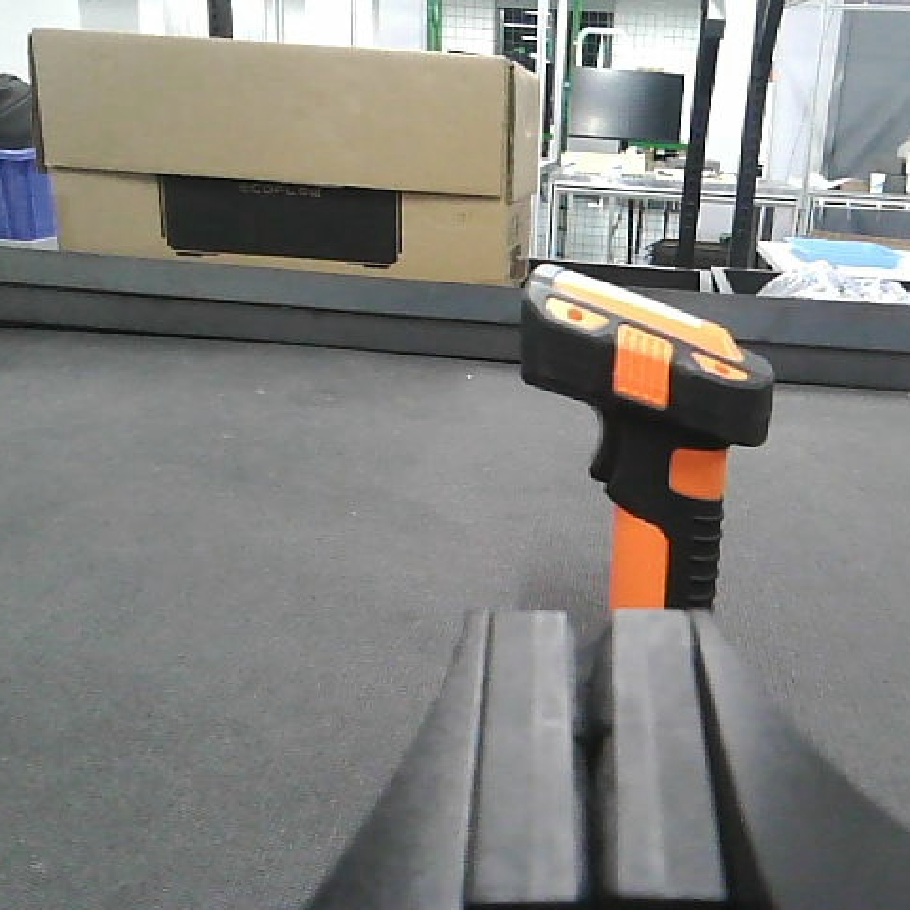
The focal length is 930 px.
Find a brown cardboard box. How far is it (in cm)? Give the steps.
Position in the image: (332, 160)
Opposite edges: (41, 140), (535, 173)
Span in pixels = sqrt((535 - 41)^2 + (173 - 140)^2) = 495 px
Actual span ≈ 48.8 cm
Distance from the camera = focal length * actual span / span in pixels = 930 * 48.8 / 495 = 91.7 cm
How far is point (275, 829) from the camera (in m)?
0.32
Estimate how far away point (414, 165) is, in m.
0.93
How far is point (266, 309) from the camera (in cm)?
94.9
